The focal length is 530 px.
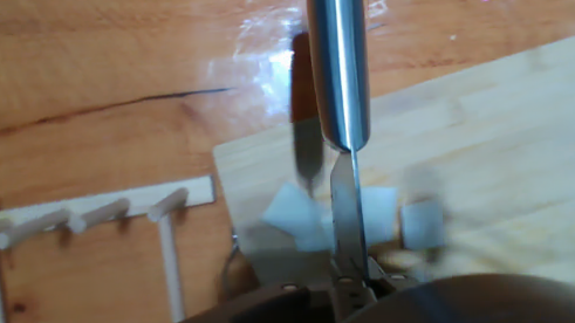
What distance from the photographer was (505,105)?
1.254 feet

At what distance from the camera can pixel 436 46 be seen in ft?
1.303

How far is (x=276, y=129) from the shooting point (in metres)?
0.380

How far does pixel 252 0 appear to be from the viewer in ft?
1.291

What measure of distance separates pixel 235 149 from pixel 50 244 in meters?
0.159

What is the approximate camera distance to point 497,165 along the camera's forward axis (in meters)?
0.385

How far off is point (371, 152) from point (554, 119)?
5.10 inches

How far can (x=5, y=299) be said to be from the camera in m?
0.393

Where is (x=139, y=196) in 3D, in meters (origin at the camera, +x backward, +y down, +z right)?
(-0.388, 0.026, -0.109)

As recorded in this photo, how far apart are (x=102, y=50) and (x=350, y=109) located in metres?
0.271

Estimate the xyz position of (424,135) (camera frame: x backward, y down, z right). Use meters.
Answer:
(-0.383, -0.019, 0.098)

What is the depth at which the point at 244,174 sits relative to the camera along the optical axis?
0.379m

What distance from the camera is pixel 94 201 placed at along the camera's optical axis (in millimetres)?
390

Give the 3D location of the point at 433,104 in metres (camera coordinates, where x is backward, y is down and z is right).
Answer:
(-0.382, -0.041, 0.104)

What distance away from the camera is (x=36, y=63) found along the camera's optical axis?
391 mm

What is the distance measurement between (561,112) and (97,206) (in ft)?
1.118

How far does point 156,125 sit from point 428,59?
209mm

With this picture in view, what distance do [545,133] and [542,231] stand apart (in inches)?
2.73
